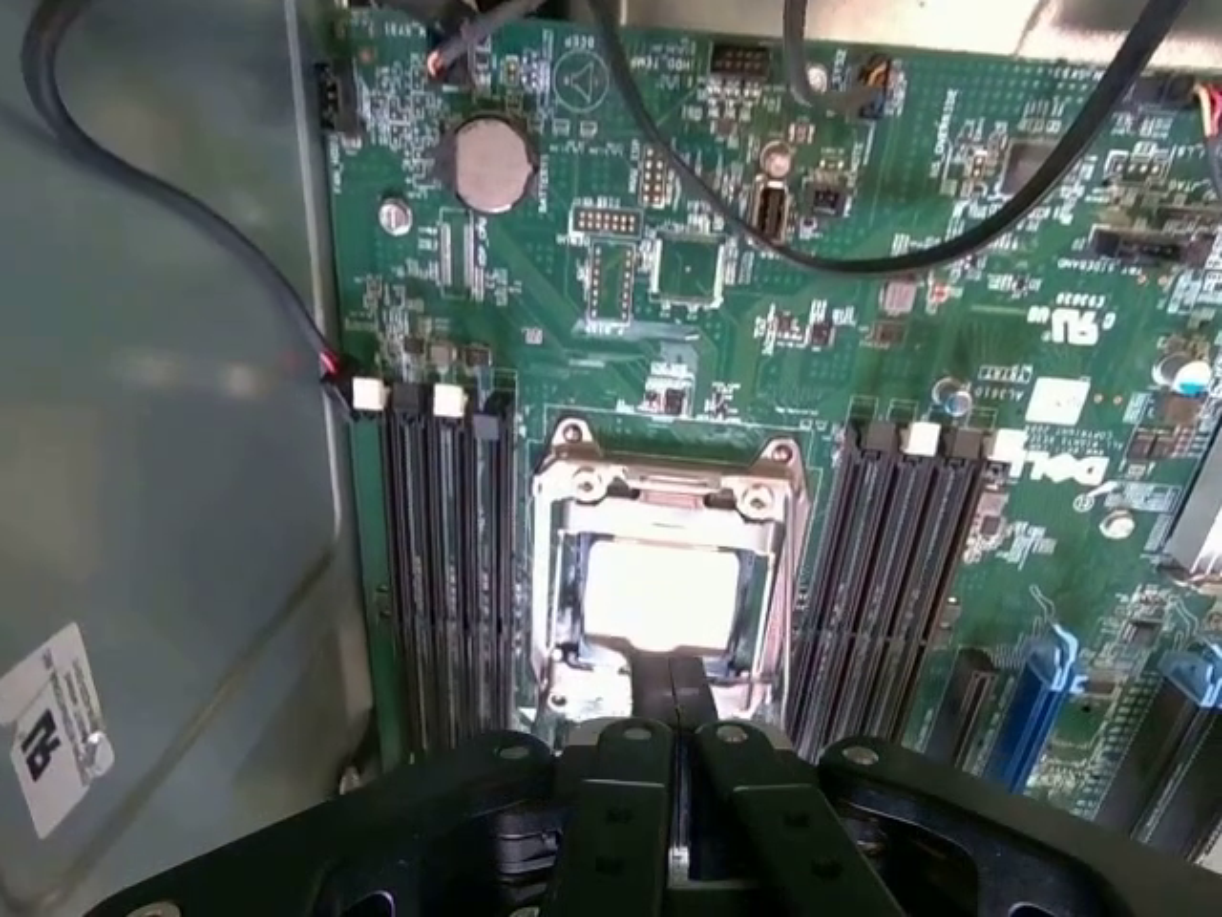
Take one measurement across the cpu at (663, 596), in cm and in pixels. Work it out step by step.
Physical size ≈ 4.3 cm
Edges: (585, 589), (735, 604)
Size in the image = sqrt((735 - 585)^2 + (604 - 589)^2) = 151 px
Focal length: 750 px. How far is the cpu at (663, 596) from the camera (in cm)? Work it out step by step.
Distance = focal length * physical size / size in the image = 750 * 4.3 / 151 = 21.4 cm
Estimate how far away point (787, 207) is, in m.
0.16
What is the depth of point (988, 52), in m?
0.16
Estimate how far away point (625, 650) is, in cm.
22.7
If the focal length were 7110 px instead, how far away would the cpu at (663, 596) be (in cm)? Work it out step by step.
Distance = focal length * physical size / size in the image = 7110 * 4.3 / 151 = 202.5 cm
